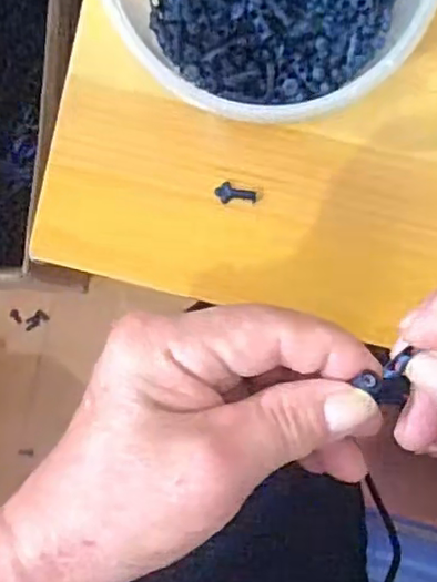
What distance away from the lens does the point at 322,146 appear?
0.346 metres

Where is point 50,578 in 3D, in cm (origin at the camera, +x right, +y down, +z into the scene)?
(-5.2, 8.9, 20.5)

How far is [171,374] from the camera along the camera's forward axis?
0.206 metres

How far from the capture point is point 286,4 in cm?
33.7

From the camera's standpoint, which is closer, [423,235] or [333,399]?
[333,399]

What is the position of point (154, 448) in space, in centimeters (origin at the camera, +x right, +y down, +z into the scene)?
(-1.9, 4.7, 19.9)

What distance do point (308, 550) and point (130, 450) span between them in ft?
0.675

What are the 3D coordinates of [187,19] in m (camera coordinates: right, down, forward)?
(-0.013, -0.121, 0.336)

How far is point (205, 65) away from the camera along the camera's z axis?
33.6 cm

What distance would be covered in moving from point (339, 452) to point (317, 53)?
191 millimetres

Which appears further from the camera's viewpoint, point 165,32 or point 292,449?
point 165,32

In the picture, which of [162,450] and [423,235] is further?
[423,235]

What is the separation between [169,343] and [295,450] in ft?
0.171

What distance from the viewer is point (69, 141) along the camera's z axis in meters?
0.361

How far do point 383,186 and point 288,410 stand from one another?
16.8 cm

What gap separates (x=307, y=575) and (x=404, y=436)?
175 millimetres

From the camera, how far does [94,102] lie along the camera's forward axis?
359 millimetres

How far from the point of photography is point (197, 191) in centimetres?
35.7

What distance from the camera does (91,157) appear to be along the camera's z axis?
36.2 cm

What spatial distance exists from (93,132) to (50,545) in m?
0.220

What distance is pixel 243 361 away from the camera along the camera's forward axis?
21.1cm
